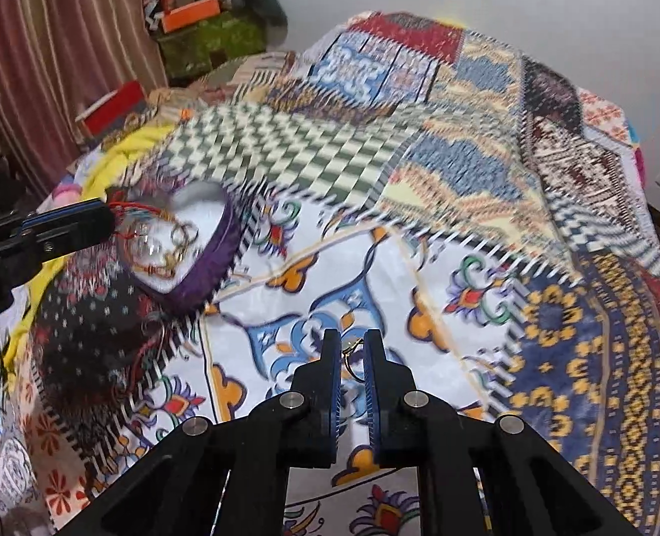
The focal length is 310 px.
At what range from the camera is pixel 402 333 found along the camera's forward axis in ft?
0.579

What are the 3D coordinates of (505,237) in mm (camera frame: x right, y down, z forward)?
(122, -21, 190)

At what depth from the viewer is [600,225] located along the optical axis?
0.881 ft

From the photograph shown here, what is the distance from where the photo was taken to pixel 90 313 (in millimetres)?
195

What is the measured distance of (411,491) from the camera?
0.119 m

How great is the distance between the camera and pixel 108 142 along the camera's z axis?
0.673 m

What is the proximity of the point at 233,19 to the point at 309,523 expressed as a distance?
1768 millimetres

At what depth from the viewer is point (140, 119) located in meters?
0.716

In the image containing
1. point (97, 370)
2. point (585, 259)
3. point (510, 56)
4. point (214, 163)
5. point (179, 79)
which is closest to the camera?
point (97, 370)

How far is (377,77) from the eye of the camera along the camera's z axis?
47.8 centimetres

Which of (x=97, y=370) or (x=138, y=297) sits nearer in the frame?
(x=97, y=370)

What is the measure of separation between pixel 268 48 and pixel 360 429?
1954mm

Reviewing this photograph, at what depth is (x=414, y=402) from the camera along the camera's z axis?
0.076m

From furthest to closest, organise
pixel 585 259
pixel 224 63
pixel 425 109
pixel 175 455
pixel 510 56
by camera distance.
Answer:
pixel 224 63 → pixel 510 56 → pixel 425 109 → pixel 585 259 → pixel 175 455

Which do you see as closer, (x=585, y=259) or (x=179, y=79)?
(x=585, y=259)

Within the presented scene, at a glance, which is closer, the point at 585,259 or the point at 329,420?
the point at 329,420

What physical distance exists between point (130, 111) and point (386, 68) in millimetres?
989

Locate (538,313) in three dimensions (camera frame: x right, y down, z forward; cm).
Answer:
(13.1, 3.0, 16.1)

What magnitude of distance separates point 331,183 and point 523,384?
190 millimetres

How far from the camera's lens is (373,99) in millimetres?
461

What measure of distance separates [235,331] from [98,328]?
0.119m

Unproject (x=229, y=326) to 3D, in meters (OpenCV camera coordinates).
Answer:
(-0.067, 0.039, 0.195)

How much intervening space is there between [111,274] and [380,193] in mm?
236
